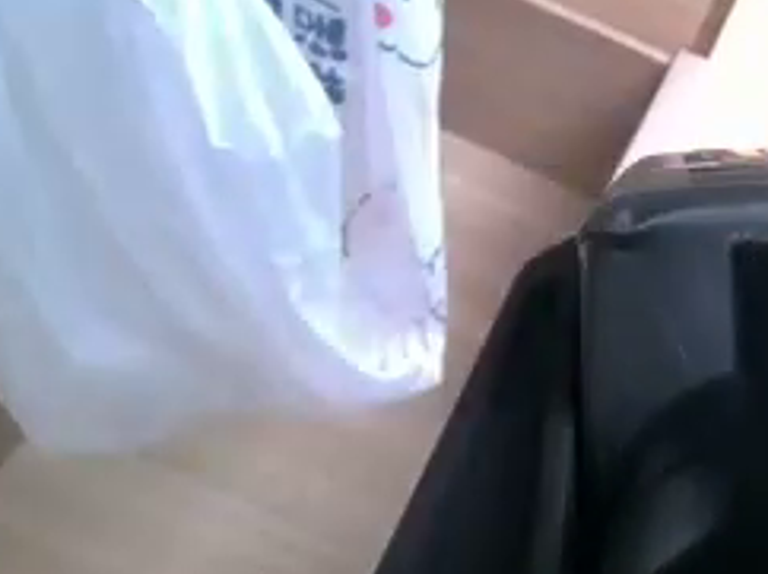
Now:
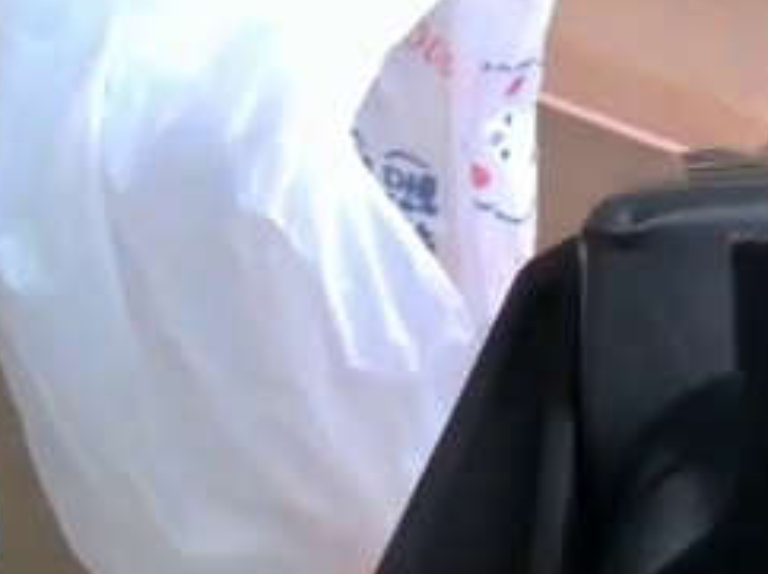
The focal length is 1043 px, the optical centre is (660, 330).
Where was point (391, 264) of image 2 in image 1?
[258, 55]
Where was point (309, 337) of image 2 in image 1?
[177, 123]
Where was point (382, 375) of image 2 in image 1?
[246, 159]
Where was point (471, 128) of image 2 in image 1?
out of view
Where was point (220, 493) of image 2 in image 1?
[107, 294]
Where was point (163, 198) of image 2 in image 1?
out of view
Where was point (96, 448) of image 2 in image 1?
out of view
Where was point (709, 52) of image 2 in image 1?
out of view
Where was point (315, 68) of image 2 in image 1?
out of view
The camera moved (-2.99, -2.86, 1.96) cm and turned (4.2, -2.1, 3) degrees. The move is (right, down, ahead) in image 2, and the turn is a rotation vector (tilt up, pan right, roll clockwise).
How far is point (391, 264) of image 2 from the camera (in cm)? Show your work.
In image 1: (258, 55)
Lens distortion: small
Without the rotation = (258, 55) rotated by (-4.2, 2.1, -3) degrees = (296, 158)
Parallax in y = 158 - 264 = -106 px
Pixels from centre = 158 - 330 = -172 px
Depth = (focal length * move down - pixels from centre * move ahead) / parallax = (1043 * (-2.86) - (-172) * 1.96) / (-106) = (-2982.98 - (-337.12)) / (-106) = -2645.86 / (-106) = 25.0 cm
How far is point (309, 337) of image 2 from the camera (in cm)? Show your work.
In image 1: (177, 123)
Lens distortion: small
Without the rotation = (177, 123) rotated by (-4.2, 2.1, -3) degrees = (220, 228)
Parallax in y = 228 - 337 = -109 px
Pixels from centre = 228 - 330 = -102 px
Depth = (focal length * move down - pixels from centre * move ahead) / parallax = (1043 * (-2.86) - (-102) * 1.96) / (-109) = (-2982.98 - (-199.92)) / (-109) = -2783.06 / (-109) = 25.5 cm
